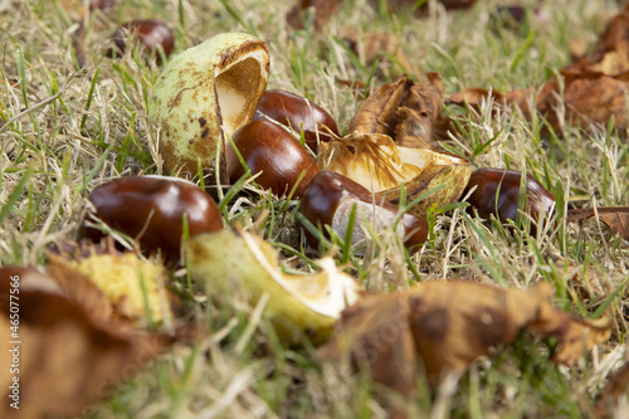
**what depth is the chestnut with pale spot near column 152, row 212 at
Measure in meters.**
Close to 0.28 m.

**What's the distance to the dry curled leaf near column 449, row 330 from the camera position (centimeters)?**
Roughly 24 cm.

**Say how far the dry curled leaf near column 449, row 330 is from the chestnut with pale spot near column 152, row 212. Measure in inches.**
About 4 in.

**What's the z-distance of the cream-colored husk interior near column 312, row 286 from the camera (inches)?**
Looks like 11 in.

